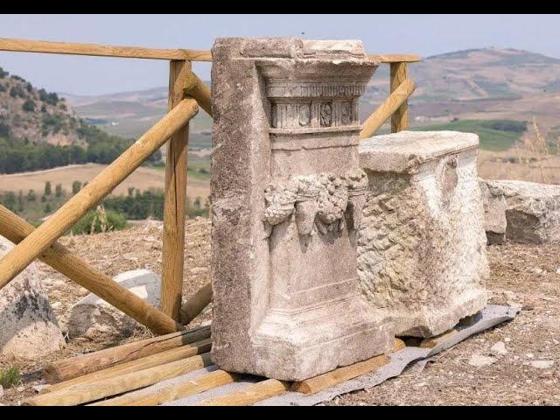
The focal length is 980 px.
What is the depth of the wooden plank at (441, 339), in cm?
626.2
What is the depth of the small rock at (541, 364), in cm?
602.0
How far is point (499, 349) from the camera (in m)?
6.363
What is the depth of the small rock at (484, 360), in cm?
612.5
